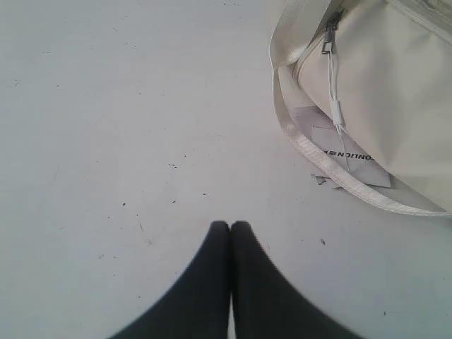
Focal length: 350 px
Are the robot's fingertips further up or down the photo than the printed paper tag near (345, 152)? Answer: down
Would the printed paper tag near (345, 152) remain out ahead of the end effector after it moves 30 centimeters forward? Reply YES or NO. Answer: NO
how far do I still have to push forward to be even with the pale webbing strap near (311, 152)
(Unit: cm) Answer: 18.8
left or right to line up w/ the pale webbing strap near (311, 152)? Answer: right
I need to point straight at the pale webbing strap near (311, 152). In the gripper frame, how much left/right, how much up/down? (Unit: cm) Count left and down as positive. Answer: -7.4, 3.5
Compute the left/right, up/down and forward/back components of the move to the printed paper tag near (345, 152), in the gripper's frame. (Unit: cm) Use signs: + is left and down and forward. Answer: -10.6, 3.6, 19.1
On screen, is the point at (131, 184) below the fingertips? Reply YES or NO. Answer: NO
